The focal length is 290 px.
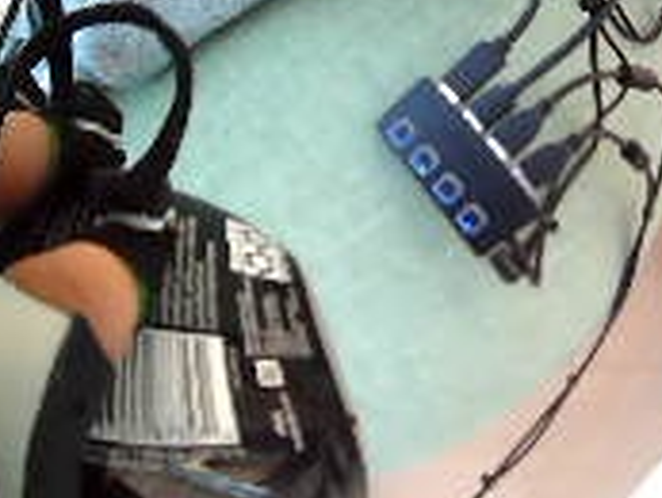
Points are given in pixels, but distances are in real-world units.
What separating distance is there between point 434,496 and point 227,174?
0.359 m

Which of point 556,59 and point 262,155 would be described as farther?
point 262,155

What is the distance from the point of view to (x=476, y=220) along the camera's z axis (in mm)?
122

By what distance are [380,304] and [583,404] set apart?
218mm

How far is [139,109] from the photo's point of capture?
0.168 m

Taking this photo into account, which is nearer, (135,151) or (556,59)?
(556,59)

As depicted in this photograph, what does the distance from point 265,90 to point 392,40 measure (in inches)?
3.12

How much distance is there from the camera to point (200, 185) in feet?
0.594

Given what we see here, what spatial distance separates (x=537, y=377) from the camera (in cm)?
17.6

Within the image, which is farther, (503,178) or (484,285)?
(484,285)

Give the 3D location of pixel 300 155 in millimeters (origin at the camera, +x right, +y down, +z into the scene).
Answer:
(-19, -55, 165)

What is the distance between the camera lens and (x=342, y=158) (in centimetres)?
16.1

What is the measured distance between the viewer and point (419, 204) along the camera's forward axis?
16.1cm

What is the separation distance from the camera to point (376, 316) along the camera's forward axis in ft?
0.606

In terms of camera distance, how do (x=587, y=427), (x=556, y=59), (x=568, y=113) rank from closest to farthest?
(x=556, y=59), (x=568, y=113), (x=587, y=427)

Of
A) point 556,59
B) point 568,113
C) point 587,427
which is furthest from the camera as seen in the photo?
point 587,427

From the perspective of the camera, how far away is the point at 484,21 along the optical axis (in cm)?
12.2

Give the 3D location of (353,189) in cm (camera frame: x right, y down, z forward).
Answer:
(1.3, -3.4, 16.5)

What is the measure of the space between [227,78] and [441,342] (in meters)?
0.221

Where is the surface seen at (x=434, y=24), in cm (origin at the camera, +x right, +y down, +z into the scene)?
(5.6, -12.8, 12.9)

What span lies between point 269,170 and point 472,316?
158 mm

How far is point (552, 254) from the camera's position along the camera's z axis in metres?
0.154

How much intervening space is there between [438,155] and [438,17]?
9.0cm
